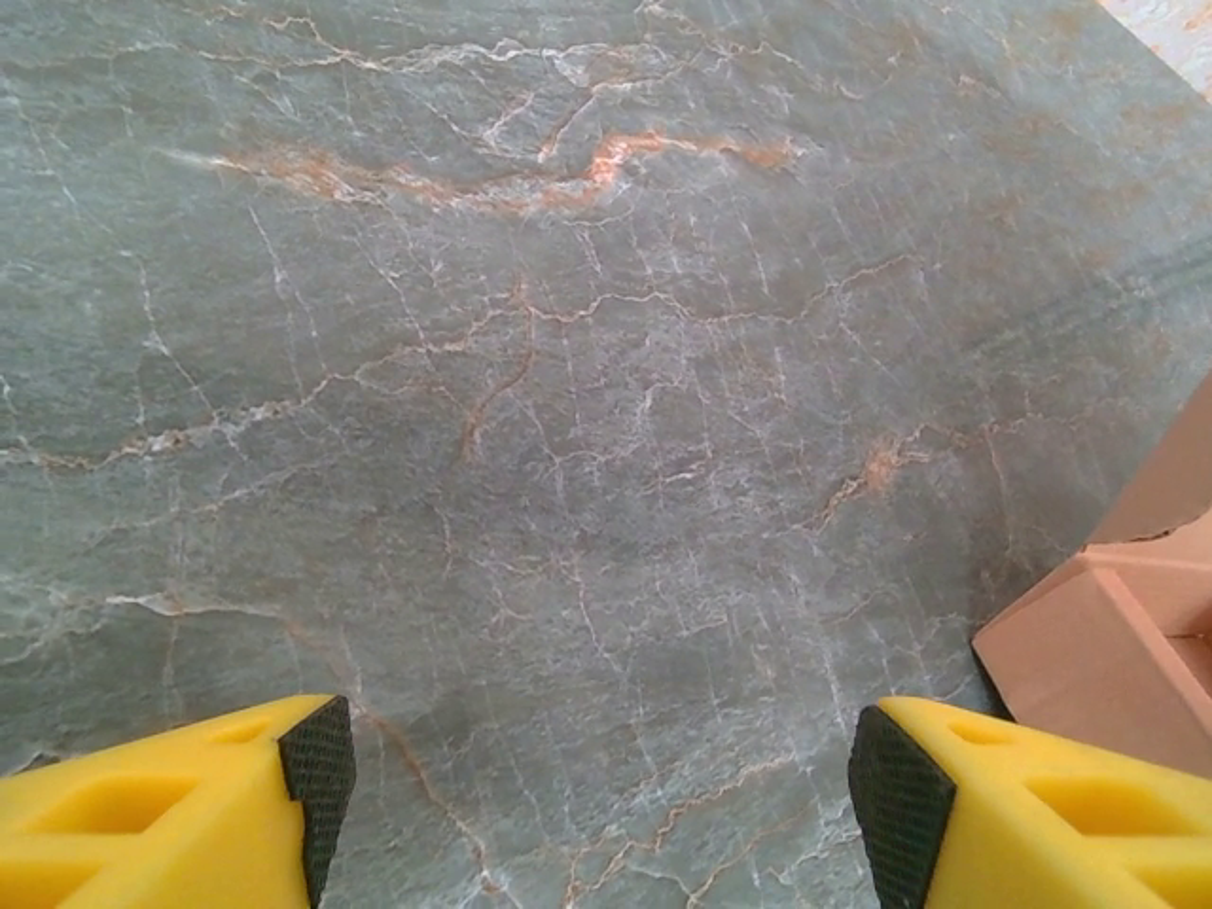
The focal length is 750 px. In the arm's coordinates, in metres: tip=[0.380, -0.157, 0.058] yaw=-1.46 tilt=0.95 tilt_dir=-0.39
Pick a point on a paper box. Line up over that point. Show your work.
Paper box: pixel (1101, 658)
Spot straight below the gripper: (459, 730)
Gap right in the image ~ 0.155 m
Gap up in the image ~ 0.015 m
Image right, in the arm's axes = (cos(yaw), sin(yaw)) = (cos(-1.46), sin(-1.46)) = (0.111, -0.994)
Image up, in the arm's axes = (-sin(yaw), cos(yaw)) = (0.994, 0.111)
Move = gap right * image right + gap up * image up = 0.155 * (0.111, -0.994) + 0.015 * (0.994, 0.111) = (0.032, -0.152) m
New position = tip + move = (0.380, -0.157) + (0.032, -0.152) = (0.412, -0.309) m
Distance to move = sqrt(0.032**2 + (-0.152)**2) = 0.155 m
Already lined up (within 0.02 m)? 0.155 >= 0.02, so no
